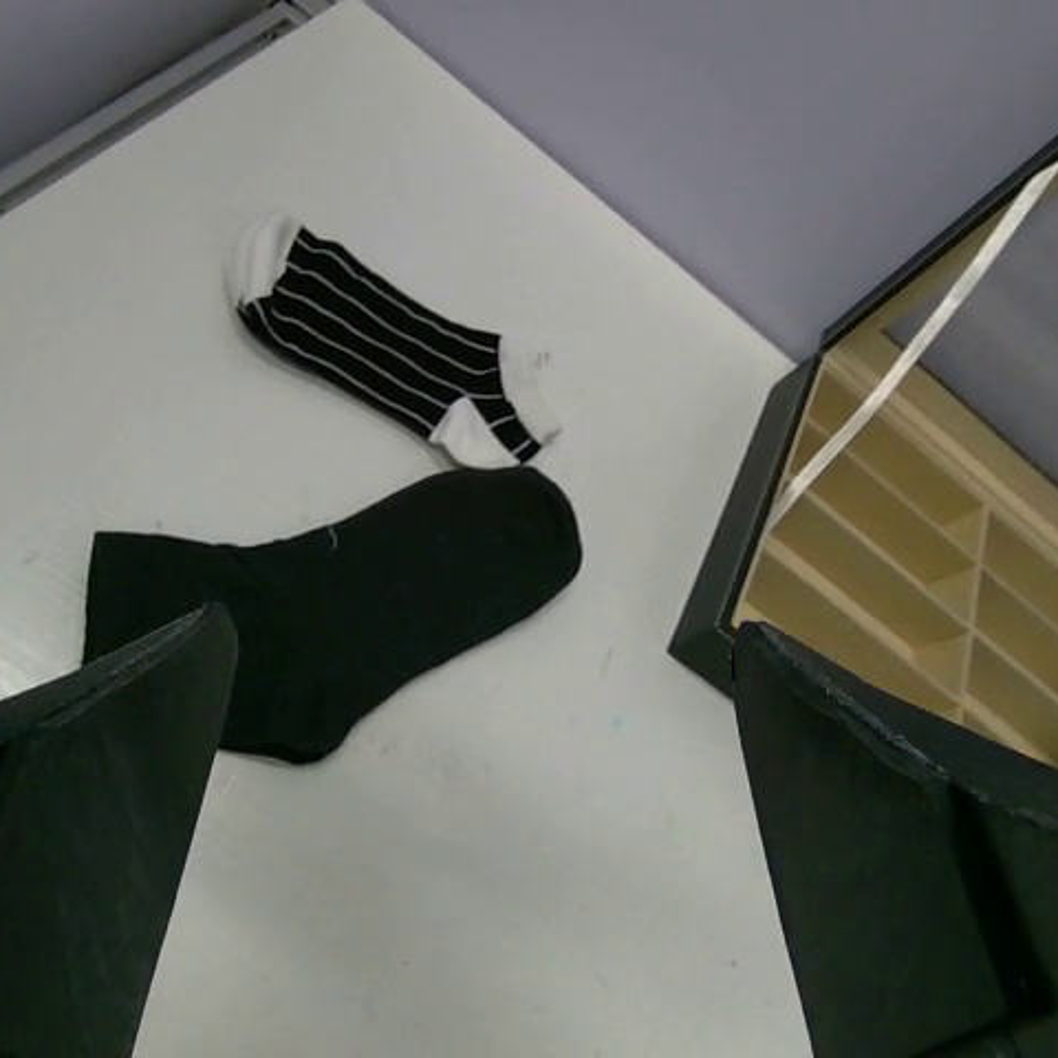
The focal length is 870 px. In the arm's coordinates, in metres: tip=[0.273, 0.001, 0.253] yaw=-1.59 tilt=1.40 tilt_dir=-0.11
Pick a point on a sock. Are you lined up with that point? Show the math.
Sock: at (448, 380)
Going straight down, the gripper lands at: (210, 835)
Offset right in the image ≈ 0.080 m
Offset up in the image ≈ 0.247 m
Image right, in the arm's axes = (cos(yaw), sin(yaw)) = (cos(-1.59), sin(-1.59)) = (-0.019, -1.000)
Image up, in the arm's axes = (-sin(yaw), cos(yaw)) = (1.000, -0.019)
Move = offset right × image right + offset up × image up = 0.080 × (-0.019, -1.000) + 0.247 × (1.000, -0.019) = (0.245, -0.085) m
Target = tip + move = (0.273, 0.001) + (0.245, -0.085) = (0.518, -0.084) m
Length of the move = √(0.245² + (-0.085)²) = 0.259 m
Lined up (within 0.02 m)? 0.259 ≥ 0.02, so no
